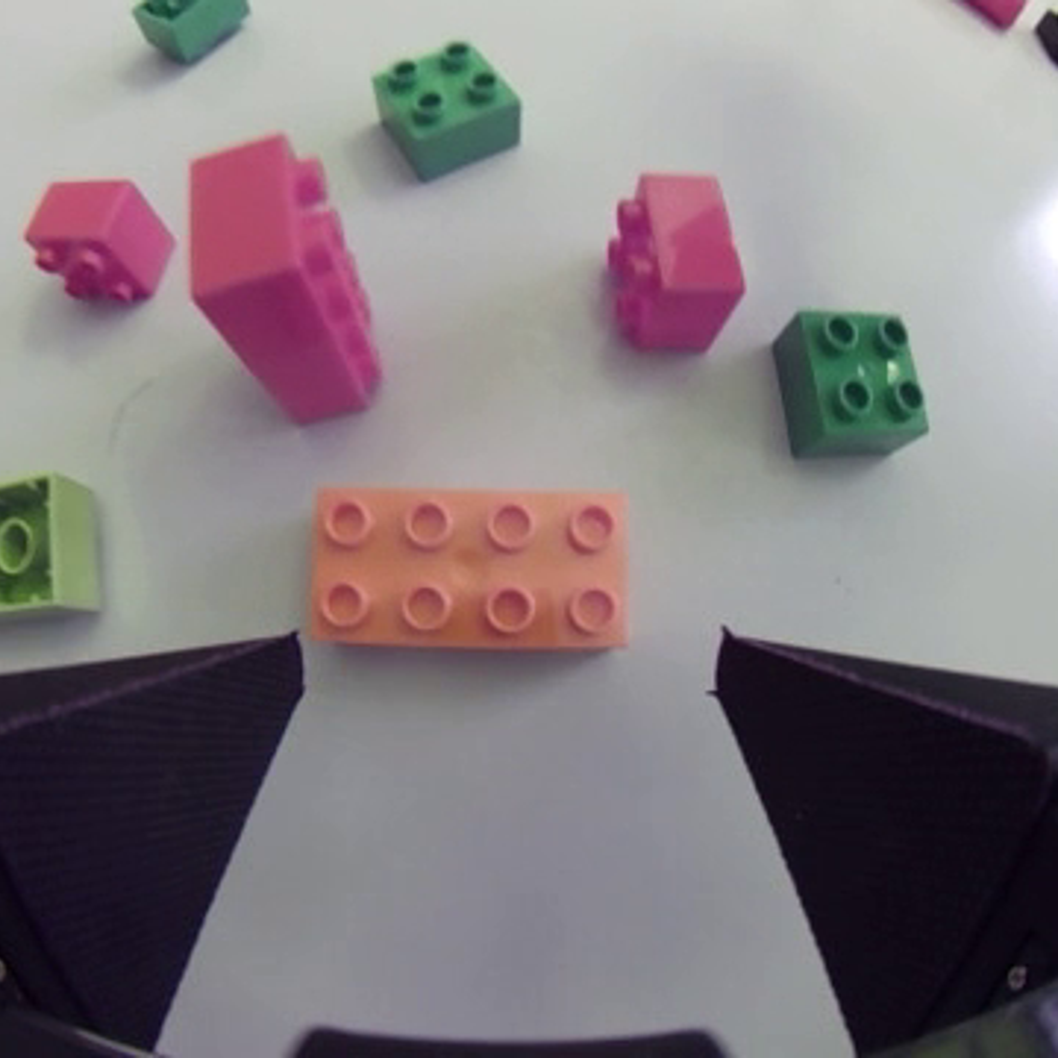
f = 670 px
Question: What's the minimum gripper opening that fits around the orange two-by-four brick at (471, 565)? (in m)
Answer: 0.030 m

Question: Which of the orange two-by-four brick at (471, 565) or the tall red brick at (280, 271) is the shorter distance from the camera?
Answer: the tall red brick

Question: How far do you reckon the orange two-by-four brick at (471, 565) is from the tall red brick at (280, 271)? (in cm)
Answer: 6.4 cm

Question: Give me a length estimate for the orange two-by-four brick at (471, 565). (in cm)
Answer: 6.1 cm

